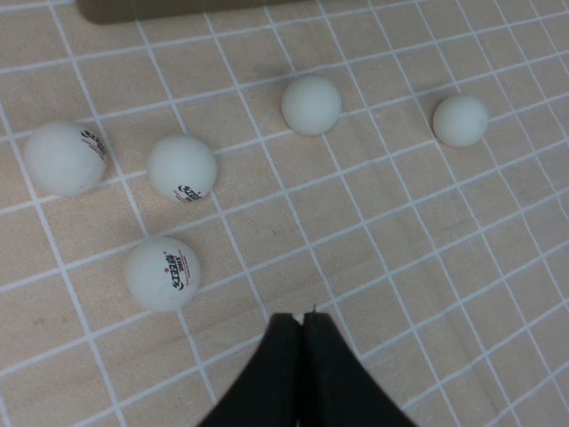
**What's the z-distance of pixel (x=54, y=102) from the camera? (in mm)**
Approx. 319 millimeters

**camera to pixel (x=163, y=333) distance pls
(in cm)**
Approx. 30 centimeters

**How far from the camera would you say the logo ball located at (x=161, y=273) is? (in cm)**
Approx. 27 centimeters

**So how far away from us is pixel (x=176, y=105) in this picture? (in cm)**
Approx. 35 centimeters

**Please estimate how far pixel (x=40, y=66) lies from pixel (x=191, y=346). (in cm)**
Approx. 19 centimeters

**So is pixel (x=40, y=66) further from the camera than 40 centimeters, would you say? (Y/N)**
N

